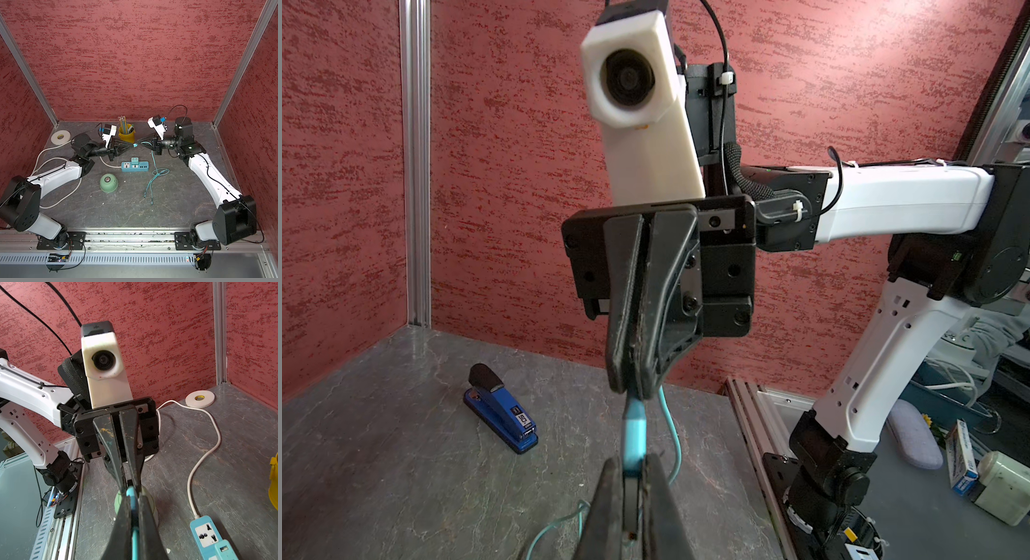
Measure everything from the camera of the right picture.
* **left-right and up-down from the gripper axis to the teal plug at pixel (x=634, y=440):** Right: 0.1 cm, up: 0.8 cm
